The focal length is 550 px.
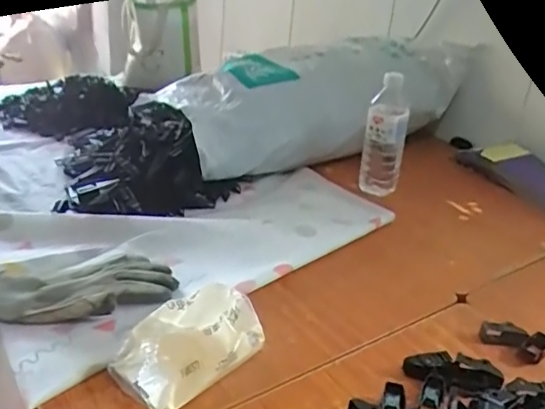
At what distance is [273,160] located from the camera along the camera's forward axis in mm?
985

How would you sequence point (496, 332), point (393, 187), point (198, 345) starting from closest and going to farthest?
point (198, 345) < point (496, 332) < point (393, 187)

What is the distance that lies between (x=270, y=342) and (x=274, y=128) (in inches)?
19.30

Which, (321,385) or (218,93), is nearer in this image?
(321,385)

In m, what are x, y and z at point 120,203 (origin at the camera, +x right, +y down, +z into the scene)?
(-0.224, -0.002, 0.811)

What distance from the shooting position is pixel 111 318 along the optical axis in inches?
24.40

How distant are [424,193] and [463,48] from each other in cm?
36.9

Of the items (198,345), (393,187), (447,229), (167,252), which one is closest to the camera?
(198,345)

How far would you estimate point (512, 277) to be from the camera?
762mm

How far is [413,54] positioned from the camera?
1233mm

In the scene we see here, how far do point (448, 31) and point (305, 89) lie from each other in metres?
0.404

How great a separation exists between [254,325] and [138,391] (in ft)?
0.423

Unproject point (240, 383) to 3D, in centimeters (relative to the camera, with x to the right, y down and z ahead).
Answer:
(-3.2, 18.1, 55.8)

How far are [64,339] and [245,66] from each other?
61.4cm

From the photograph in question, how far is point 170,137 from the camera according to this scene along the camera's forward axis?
926mm

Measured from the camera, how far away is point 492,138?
1171mm

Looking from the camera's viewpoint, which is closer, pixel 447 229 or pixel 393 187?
pixel 447 229

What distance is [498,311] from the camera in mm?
697

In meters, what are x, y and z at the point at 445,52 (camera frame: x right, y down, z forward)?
(0.363, -0.320, 1.159)

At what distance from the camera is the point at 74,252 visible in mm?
728

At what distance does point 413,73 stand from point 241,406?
32.84 inches

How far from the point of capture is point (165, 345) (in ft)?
1.792

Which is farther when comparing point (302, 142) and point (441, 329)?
point (302, 142)
